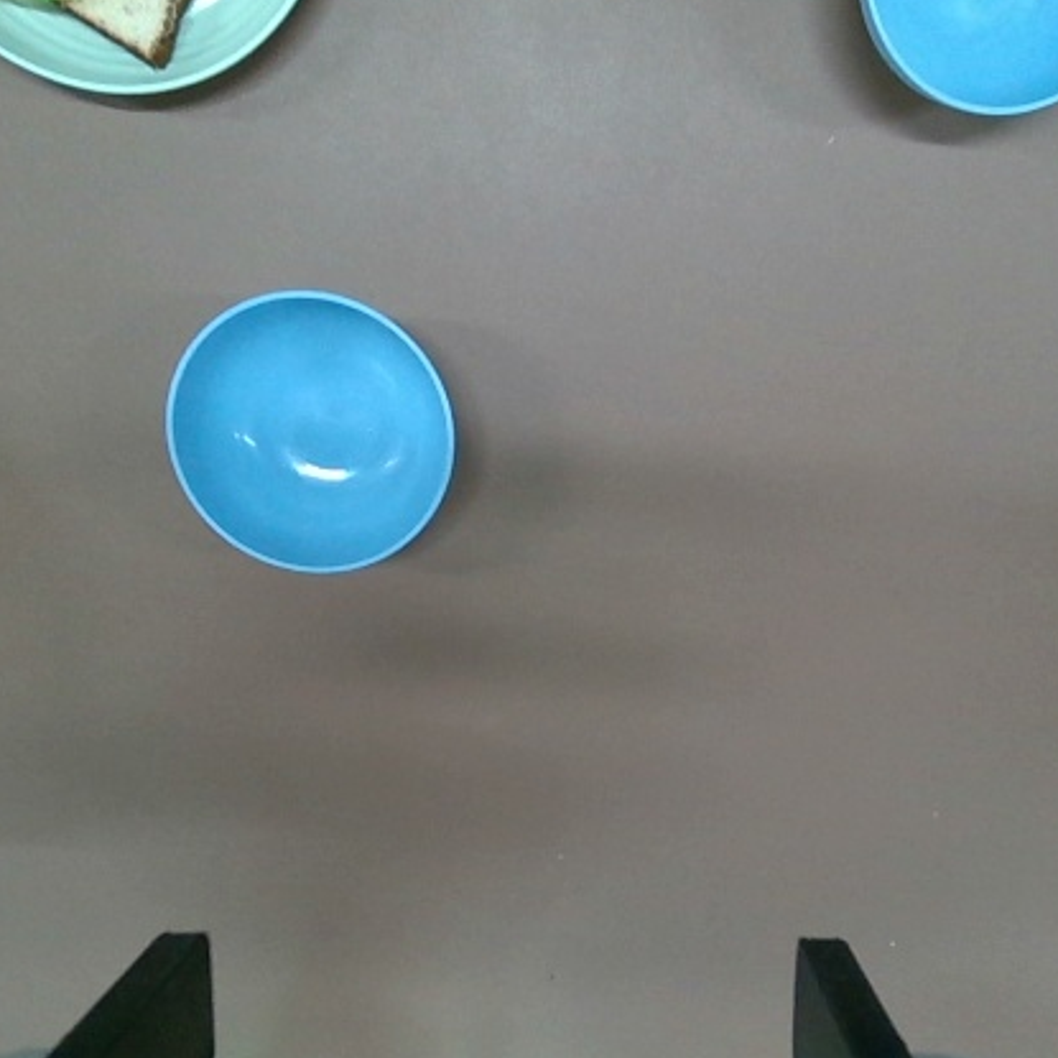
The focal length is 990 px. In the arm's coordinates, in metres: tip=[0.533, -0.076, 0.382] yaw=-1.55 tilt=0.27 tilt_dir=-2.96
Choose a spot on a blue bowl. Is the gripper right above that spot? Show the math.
Blue bowl: at (312, 432)
Spot straight below the gripper: (517, 450)
Gap right in the image ≈ -0.104 m
Gap up in the image ≈ 0.016 m
Image right, in the arm's axes = (cos(yaw), sin(yaw)) = (cos(-1.55), sin(-1.55)) = (0.021, -1.000)
Image up, in the arm's axes = (-sin(yaw), cos(yaw)) = (1.000, 0.021)
Move = gap right × image right + gap up × image up = -0.104 × (0.021, -1.000) + 0.016 × (1.000, 0.021) = (0.014, 0.104) m
Target = tip + move = (0.533, -0.076) + (0.014, 0.104) = (0.547, 0.028) m
Length of the move = √(0.014² + 0.104²) = 0.105 m
Lined up (within 0.02 m)? 0.105 ≥ 0.02, so no
